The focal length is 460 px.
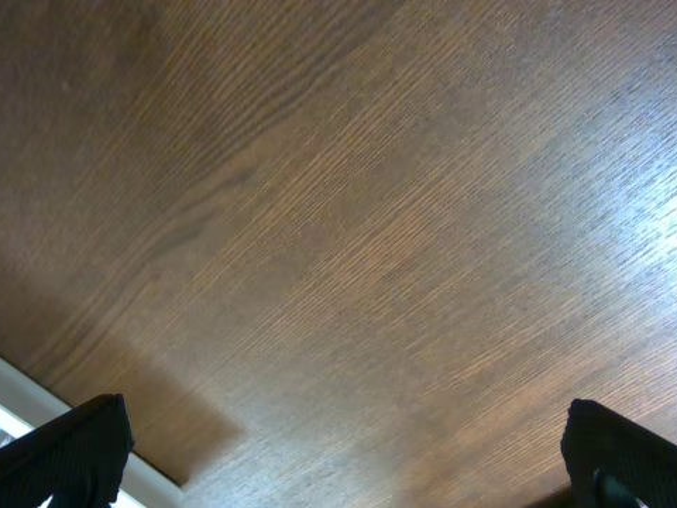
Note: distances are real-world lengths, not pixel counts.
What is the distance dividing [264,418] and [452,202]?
206 millimetres

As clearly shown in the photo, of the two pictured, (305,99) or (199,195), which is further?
(199,195)

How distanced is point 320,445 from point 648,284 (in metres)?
0.242

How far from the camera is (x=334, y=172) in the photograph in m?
0.257

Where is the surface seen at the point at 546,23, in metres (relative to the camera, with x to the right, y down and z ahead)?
(0.099, -0.110, 0.215)

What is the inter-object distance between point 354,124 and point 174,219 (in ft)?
0.408

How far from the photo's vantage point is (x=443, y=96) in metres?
0.234

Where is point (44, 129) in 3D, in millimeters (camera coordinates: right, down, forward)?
(-173, -73, 268)

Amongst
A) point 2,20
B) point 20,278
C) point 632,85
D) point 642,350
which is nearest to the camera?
point 632,85

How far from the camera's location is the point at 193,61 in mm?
242

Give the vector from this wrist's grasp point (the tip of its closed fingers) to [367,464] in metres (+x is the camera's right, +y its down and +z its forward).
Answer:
(0.021, 0.123, 0.247)

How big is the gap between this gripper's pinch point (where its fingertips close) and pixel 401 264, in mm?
185

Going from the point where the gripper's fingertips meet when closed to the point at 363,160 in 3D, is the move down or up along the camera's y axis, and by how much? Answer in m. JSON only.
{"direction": "up", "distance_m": 0.086}

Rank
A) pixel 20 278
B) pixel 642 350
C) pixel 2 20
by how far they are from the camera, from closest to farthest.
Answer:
pixel 2 20 < pixel 642 350 < pixel 20 278

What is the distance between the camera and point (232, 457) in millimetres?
356

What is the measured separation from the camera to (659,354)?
277 millimetres

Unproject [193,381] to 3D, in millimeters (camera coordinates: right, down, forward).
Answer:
(-104, 92, 330)

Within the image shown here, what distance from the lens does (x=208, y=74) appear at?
0.244 meters

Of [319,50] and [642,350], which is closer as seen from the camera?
[319,50]

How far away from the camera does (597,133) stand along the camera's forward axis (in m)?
0.232

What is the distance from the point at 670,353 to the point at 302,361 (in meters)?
0.231

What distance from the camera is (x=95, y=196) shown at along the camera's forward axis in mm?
281

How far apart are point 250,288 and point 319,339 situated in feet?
0.184

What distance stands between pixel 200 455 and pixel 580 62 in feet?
1.197

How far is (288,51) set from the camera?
0.235 meters

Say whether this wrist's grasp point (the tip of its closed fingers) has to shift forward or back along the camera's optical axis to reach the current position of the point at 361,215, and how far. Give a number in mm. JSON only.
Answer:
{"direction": "forward", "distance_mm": 170}

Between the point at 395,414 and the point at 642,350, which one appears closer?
the point at 642,350
